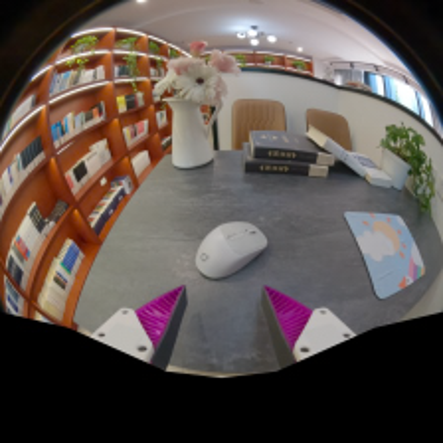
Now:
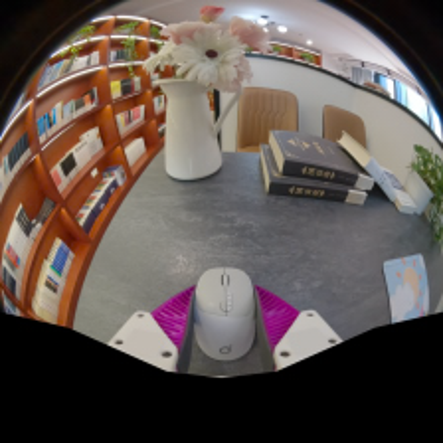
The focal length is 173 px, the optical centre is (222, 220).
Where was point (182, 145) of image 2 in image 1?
[184, 143]
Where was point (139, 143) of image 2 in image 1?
[144, 155]
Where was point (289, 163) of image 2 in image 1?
[257, 149]
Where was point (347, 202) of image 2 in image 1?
[310, 175]
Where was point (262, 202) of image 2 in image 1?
[240, 177]
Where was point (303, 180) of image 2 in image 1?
[270, 161]
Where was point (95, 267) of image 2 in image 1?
[120, 221]
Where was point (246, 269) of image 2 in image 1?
[225, 211]
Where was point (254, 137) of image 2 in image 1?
hidden
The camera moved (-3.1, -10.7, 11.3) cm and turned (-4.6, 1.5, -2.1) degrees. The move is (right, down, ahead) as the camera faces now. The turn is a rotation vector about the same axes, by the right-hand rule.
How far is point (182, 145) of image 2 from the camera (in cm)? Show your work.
Same point in image 1: (184, 143)
Lens distortion: too large to triangulate
Estimated depth ≈ 29.6 cm
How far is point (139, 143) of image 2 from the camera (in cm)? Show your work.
Same point in image 1: (144, 155)
Lens distortion: too large to triangulate
Estimated depth ≈ 184.3 cm
